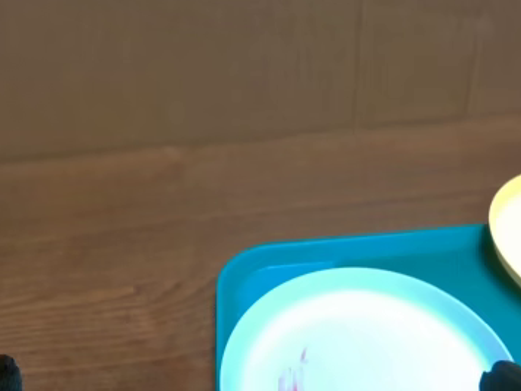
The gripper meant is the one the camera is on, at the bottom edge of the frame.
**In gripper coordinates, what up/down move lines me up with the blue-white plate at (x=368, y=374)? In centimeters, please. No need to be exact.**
17 centimeters down

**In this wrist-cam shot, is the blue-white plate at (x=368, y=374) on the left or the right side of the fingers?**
right

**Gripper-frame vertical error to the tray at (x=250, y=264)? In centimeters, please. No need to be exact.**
15 centimeters down

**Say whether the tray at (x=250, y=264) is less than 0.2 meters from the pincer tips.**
no

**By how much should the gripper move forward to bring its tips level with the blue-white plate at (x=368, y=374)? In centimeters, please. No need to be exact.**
17 centimeters

